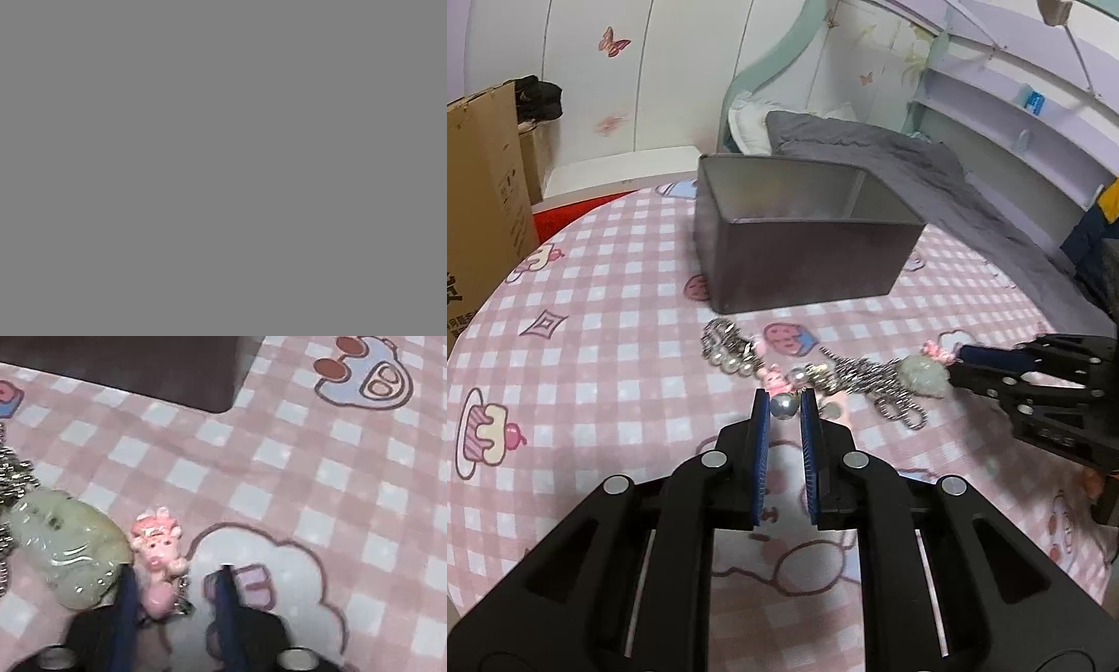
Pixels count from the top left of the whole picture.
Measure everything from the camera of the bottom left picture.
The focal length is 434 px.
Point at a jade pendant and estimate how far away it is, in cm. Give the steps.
Location: (70, 548)
Opposite edges: (39, 569), (108, 517)
Span in the image = √((108 - 39)² + (569 - 517)²) = 86 px
True span ≈ 2.7 cm
Distance = focal length × true span / span in the image = 434 × 2.7 / 86 = 13.6 cm
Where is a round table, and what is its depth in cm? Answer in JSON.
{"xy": [420, 471], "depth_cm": 15.0}
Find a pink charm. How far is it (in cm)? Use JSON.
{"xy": [158, 552], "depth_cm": 13.3}
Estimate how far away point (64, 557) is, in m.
0.126
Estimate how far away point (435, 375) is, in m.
0.187
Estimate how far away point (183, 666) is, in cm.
11.2
